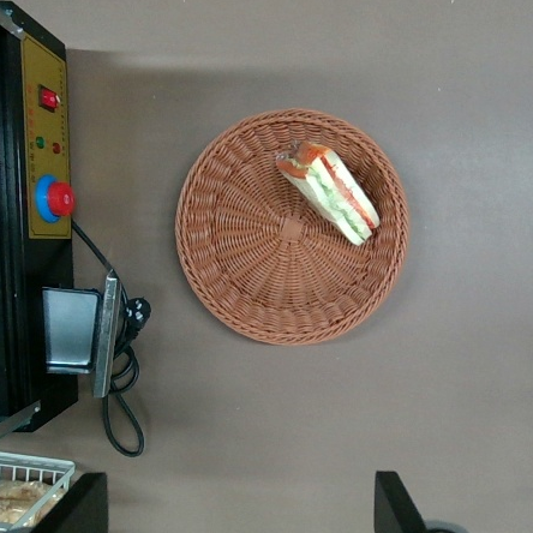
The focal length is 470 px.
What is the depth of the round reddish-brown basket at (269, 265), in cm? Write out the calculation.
Actual span ≈ 29.1 cm
Edge pixels: (291, 109), (291, 343)
Span in pixels = 343 - 109 = 234 px
Depth = focal length · actual span / span in pixels = 470 · 29.1 / 234 = 58.4 cm
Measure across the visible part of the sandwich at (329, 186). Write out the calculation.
Actual span ≈ 14.5 cm
Edge pixels: (292, 147), (372, 230)
Span in pixels = √((372 - 292)² + (230 - 147)²) = 115 px
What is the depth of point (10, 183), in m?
0.501
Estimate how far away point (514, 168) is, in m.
0.627
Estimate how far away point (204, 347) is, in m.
0.652
